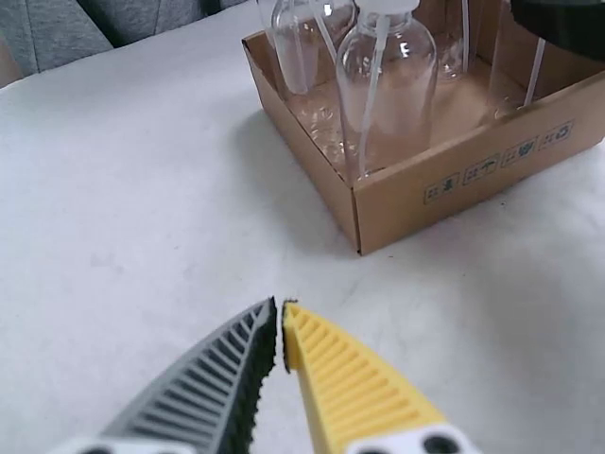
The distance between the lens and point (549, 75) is 11 in.
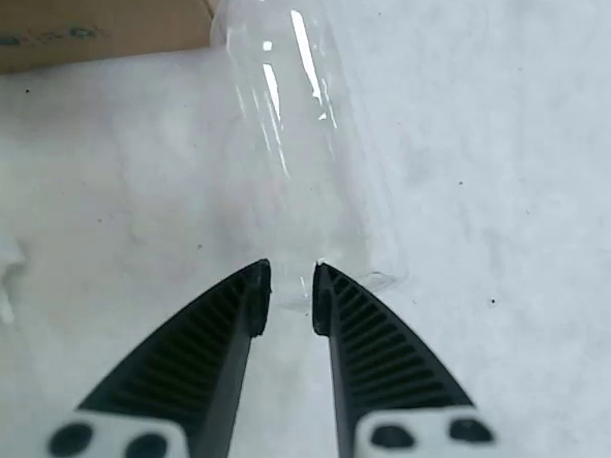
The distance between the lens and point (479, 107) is 7 in.
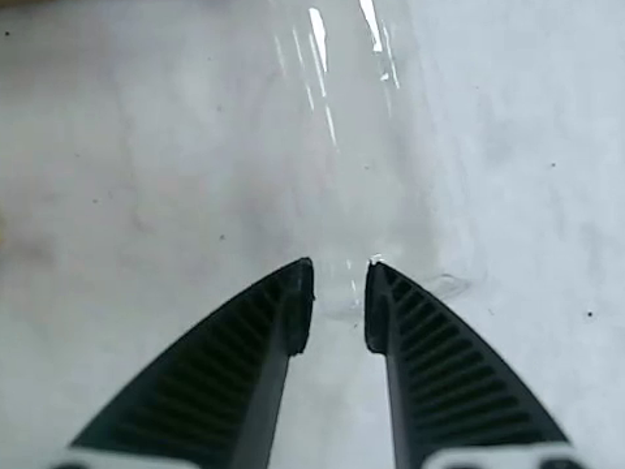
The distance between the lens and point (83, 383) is 7 in.
